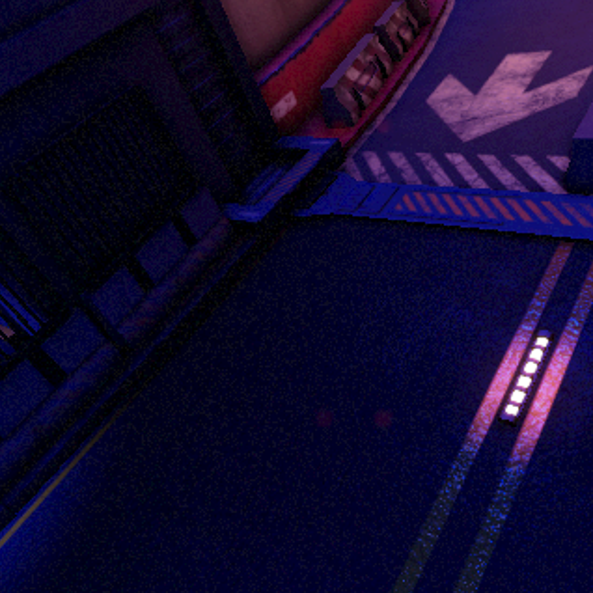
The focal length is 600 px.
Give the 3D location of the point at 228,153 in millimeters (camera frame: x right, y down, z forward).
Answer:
(-1209, -2676, 11041)

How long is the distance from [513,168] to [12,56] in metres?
6.98

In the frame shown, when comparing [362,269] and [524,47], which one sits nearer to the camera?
[362,269]

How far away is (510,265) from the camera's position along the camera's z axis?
7.31 meters

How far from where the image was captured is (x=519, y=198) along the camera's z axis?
26.5ft

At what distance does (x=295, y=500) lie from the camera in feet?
20.3

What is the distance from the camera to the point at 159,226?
903cm

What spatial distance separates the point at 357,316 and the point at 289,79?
6.49 m

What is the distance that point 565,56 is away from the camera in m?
10.7

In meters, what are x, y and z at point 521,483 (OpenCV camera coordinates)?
(2.04, 1.67, 5.33)

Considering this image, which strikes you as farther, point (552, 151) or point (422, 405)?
point (552, 151)

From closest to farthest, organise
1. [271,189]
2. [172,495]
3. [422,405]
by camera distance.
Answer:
1. [422,405]
2. [172,495]
3. [271,189]

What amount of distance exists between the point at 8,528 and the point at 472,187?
24.6 ft

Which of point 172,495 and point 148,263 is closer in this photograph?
point 172,495

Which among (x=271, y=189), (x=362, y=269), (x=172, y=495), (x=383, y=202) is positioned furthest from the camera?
(x=271, y=189)

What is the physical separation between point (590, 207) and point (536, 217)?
69cm

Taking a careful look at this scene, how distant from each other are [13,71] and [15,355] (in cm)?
346

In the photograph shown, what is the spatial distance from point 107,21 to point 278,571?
7201 mm

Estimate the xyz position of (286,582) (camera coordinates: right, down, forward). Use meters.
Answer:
(-0.06, 2.54, 5.62)

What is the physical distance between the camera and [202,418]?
753 cm

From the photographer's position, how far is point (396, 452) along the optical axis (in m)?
6.09

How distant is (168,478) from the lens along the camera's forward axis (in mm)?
7067

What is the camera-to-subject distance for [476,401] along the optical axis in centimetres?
612
